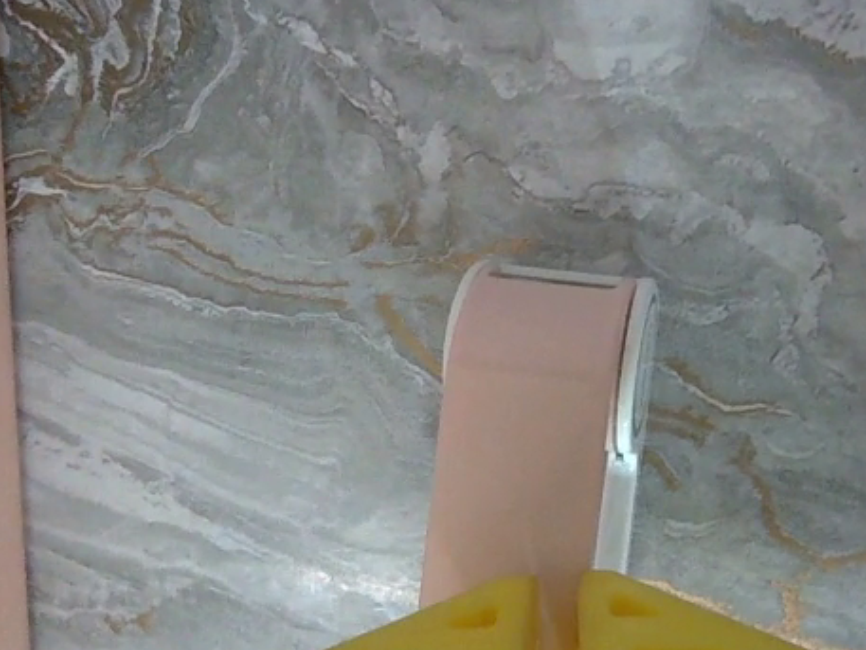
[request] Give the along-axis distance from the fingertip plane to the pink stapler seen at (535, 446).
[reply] 0.4 inches.
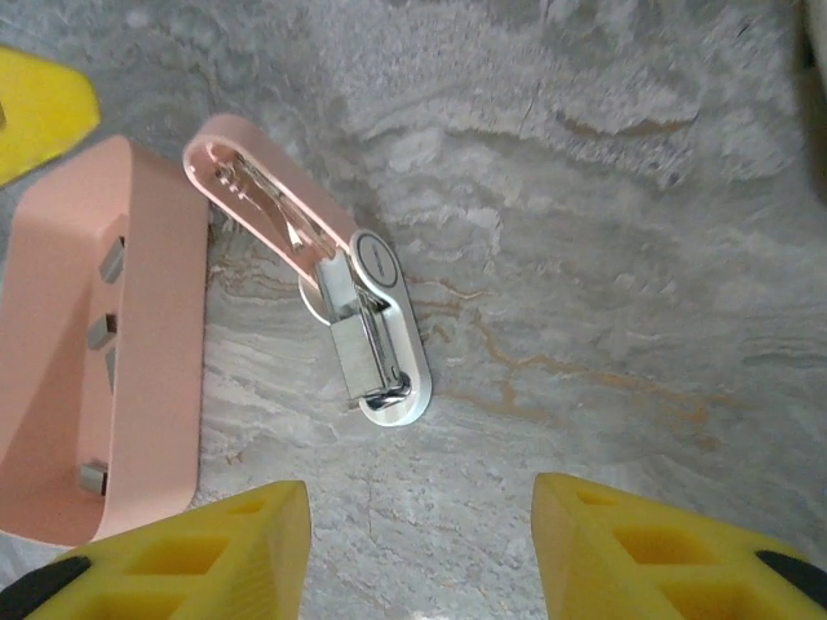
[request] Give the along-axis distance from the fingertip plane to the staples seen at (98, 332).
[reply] 7.4 inches.
